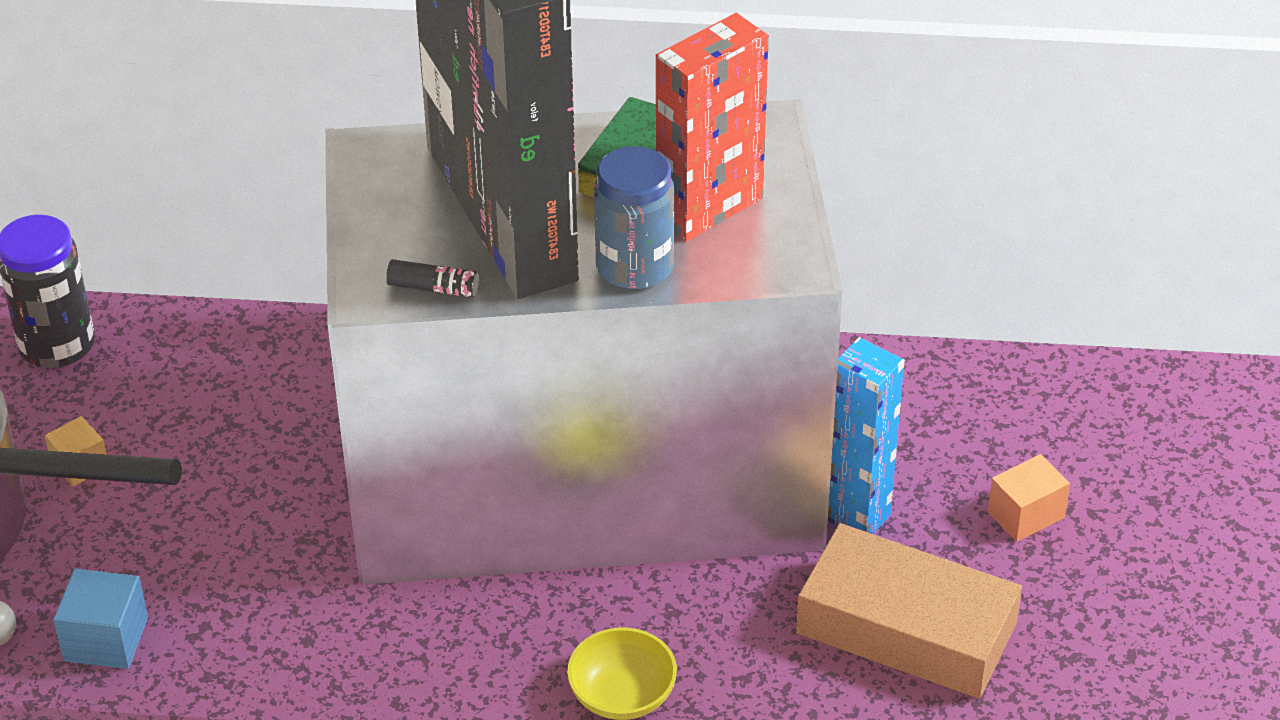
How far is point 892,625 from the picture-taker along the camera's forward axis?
85.90 inches

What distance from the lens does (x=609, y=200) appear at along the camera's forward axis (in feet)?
6.691

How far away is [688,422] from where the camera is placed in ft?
7.147

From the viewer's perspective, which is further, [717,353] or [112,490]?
[112,490]

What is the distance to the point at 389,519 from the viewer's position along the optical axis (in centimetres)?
222.7

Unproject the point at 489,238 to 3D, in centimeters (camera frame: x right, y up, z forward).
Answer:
(-12.0, 9.6, 211.3)

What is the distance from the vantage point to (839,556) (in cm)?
223.5

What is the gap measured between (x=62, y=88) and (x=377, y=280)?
811 mm

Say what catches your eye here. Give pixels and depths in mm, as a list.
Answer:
- bowl (622, 673): 2206 mm
- box (713, 121): 2069 mm

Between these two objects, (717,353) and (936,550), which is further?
(936,550)

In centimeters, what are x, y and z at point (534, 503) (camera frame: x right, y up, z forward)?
(-8.8, -12.0, 223.0)

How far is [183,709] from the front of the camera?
7.177ft

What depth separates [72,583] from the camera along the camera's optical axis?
7.255 feet

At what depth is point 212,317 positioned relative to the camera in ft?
8.267

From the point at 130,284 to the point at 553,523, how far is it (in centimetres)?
90.3

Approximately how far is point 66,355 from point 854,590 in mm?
776

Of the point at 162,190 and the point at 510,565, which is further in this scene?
the point at 162,190

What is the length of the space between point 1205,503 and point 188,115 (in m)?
1.136
